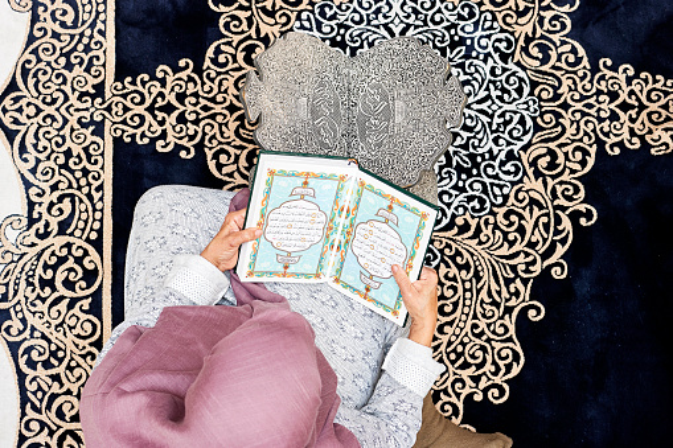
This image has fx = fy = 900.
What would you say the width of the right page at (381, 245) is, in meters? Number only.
0.15
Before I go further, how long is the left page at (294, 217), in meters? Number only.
0.23
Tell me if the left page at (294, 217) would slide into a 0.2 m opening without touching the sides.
yes
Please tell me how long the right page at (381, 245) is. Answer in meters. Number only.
0.21
